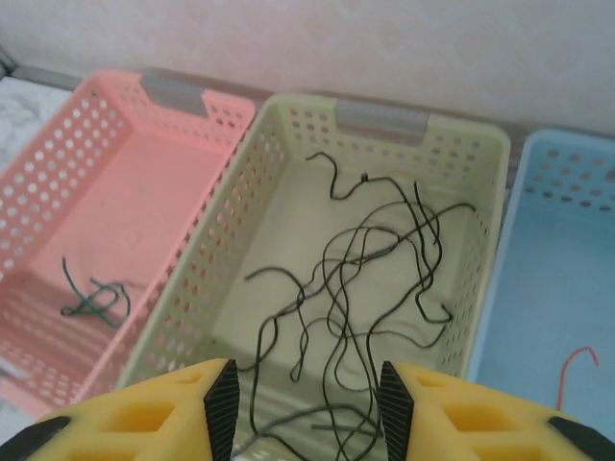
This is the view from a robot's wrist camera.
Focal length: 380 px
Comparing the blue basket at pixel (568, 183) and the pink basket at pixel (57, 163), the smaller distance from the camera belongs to the blue basket.
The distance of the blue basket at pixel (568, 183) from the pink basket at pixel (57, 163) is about forty-eight centimetres.
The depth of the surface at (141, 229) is forty centimetres.
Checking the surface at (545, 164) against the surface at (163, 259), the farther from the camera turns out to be the surface at (163, 259).
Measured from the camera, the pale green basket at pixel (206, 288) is thirty-two centimetres away.
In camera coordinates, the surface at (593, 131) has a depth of thirty-one centimetres.
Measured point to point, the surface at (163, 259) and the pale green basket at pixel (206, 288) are nine centimetres apart.
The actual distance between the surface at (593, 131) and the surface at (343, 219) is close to twenty-two centimetres.
